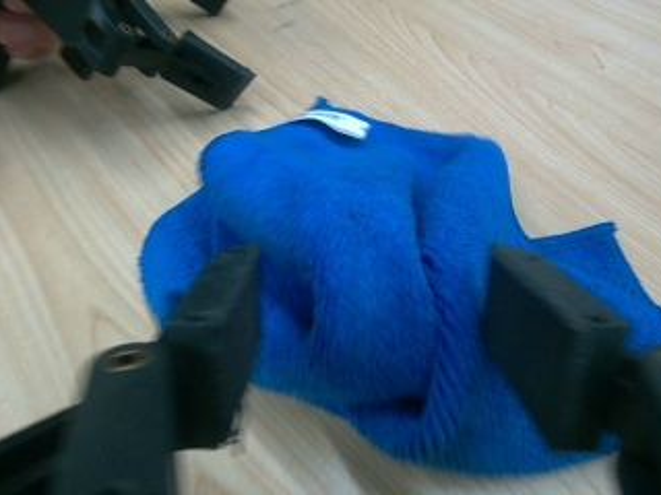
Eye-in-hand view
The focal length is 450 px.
Range to the cloth at (362, 238)? -> From where the picture was taken, the cloth at (362, 238) is about 10.0 cm away.
Give the range difference of the spot at pixel (98, 38) relative to the spot at pixel (558, 341). -> The distance from the camera to the spot at pixel (98, 38) exceeds that to the spot at pixel (558, 341) by 11.4 cm.
Under 10 cm from the camera, the spot at pixel (172, 120)? (yes/no) -> No.
distance from the spot at pixel (360, 250) to the cloth at (362, 238)? -> The segment joining the spot at pixel (360, 250) and the cloth at (362, 238) has a length of 0.3 cm.
How far is the spot at pixel (589, 370) from me, looking through this camera? -> The spot at pixel (589, 370) appears at a camera distance of 6.7 cm.
